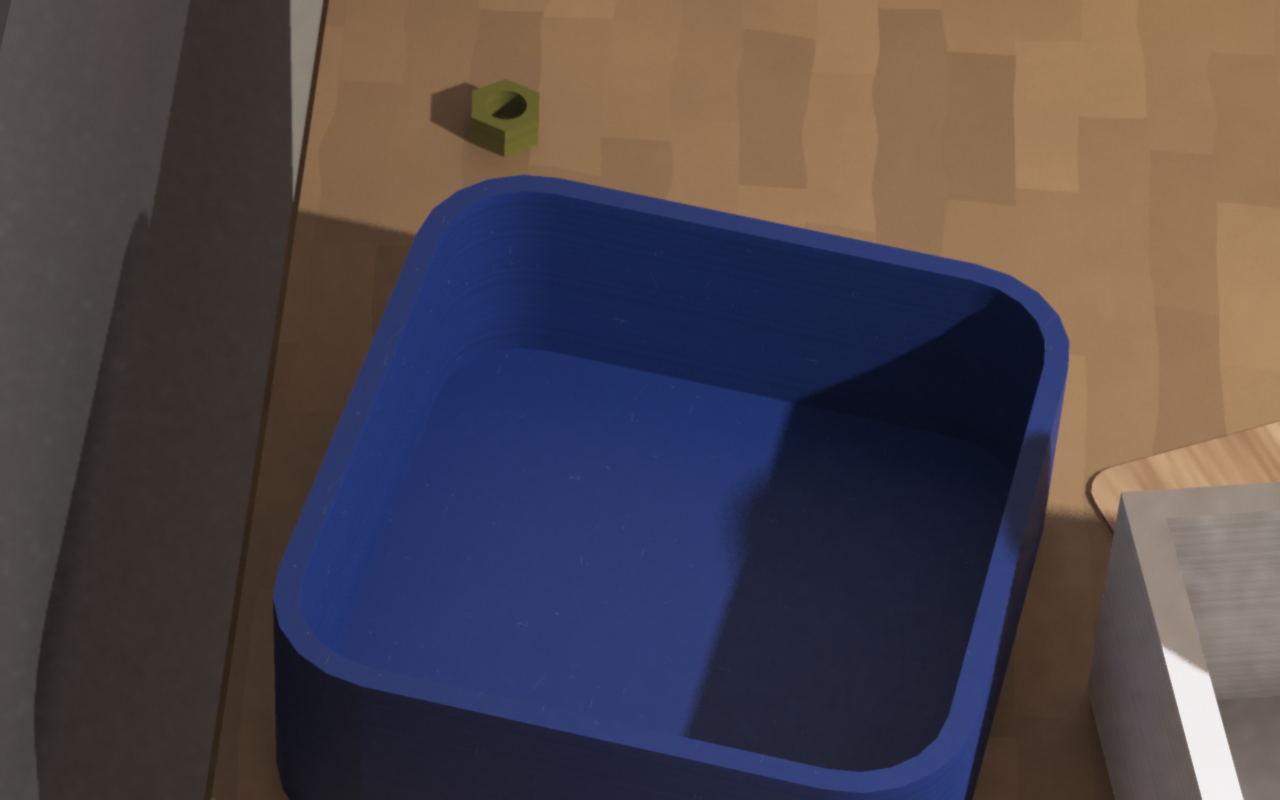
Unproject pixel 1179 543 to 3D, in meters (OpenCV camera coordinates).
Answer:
(0.134, 0.036, 1.170)

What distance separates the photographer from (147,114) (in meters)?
1.355

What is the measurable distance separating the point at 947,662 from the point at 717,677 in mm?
60

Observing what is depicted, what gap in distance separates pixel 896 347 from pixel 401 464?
0.445 ft

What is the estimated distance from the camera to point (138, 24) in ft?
4.323

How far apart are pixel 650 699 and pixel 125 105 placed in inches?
9.11

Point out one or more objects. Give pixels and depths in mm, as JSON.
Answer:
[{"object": "bin", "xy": [667, 513], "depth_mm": 1256}]

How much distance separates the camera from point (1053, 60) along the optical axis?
1.391 m

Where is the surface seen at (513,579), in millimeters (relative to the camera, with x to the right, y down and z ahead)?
(-33, 47, 1237)

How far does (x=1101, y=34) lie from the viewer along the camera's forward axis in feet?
4.593

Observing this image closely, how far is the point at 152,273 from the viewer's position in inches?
54.94

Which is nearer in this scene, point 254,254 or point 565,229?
point 565,229

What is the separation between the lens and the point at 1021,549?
1.178 meters

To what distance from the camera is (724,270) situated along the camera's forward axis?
125.7cm

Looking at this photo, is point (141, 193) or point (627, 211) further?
point (141, 193)

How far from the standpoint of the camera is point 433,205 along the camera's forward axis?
133.8 cm

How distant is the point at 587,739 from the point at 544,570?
121 mm

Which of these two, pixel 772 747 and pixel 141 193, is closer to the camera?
pixel 772 747
